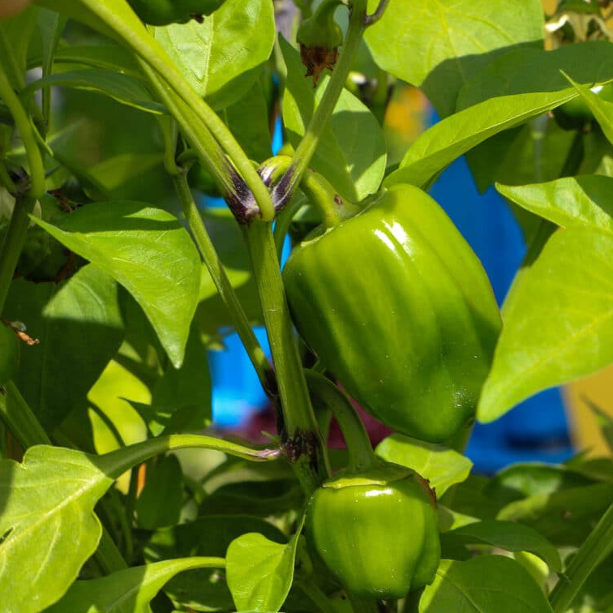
How far is the thick green stem seen at 286,362 from where the picture was taken?

49.7 centimetres.

Could you estimate how far the unripe pepper fruit seen at 398,312 is from the camera?

50.8 centimetres.

Seen from the camera, which is farther off, the green leaf seen at 473,130 or the large green leaf seen at 577,315?

The green leaf.

What's the distance to pixel 482,160 from the camera position?

67.3 centimetres.

What is the direct line distance between the thick green stem seen at 286,362 and the green leaf seen at 473,130?

10.1 centimetres.

Along the viewing direction, how far away is pixel 342,357?

51.0 centimetres.

How far apart, point to point, are the large green leaf seen at 577,315 and the unripe pepper fruit seen at 398,312?

10.1 centimetres.

How far back from the lens is pixel 98,297?

58.6 centimetres.

